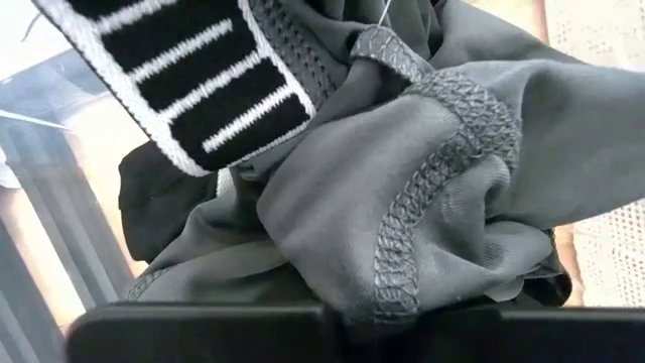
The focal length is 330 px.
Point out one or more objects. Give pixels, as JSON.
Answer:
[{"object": "grey cloth", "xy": [423, 202]}, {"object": "black-and-white striped band", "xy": [191, 70]}]

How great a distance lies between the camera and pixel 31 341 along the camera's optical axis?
0.186 meters

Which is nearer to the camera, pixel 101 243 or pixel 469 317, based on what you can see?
pixel 469 317

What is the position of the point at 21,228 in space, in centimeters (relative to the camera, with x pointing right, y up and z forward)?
(-16.9, -2.4, 18.0)

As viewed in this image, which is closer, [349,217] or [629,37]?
[349,217]

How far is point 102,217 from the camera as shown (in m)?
0.182

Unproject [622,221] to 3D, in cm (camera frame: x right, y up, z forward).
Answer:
(18.5, -2.3, 20.2)

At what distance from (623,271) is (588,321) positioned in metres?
0.235

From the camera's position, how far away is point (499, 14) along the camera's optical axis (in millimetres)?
183

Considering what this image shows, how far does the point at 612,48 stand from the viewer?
187 mm

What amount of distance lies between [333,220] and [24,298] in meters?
0.214

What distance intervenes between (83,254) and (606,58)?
32.0cm

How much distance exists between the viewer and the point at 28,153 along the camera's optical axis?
0.579ft

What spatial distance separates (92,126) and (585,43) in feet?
0.927

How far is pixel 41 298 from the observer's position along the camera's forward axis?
18.4 cm

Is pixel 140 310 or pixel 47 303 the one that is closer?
pixel 140 310

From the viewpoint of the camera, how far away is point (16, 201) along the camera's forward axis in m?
0.179

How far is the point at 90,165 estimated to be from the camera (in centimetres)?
17.9
